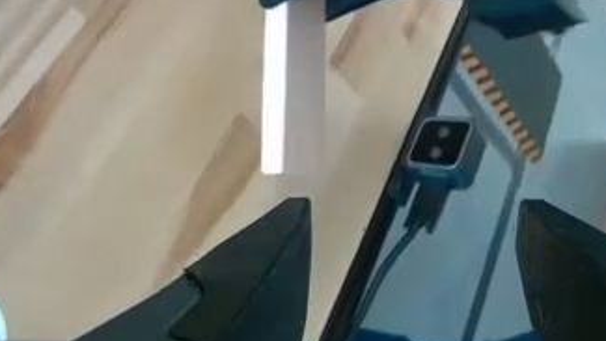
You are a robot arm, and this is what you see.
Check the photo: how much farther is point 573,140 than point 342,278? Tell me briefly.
Looks like 2197 mm.

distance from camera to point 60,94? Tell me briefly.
It's roughly 285 mm from the lens.

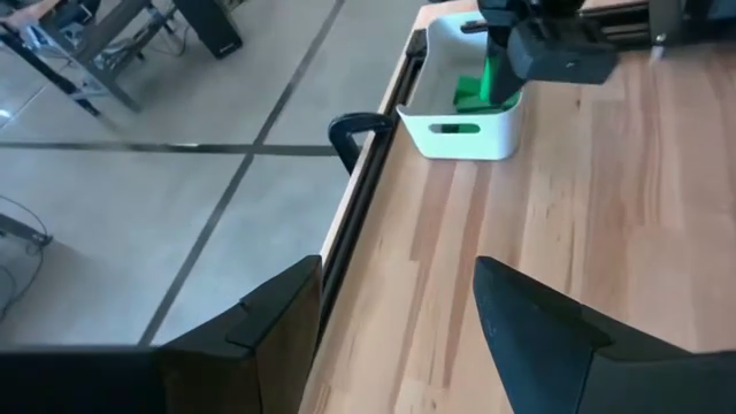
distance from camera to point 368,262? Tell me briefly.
It's roughly 434 mm from the lens.

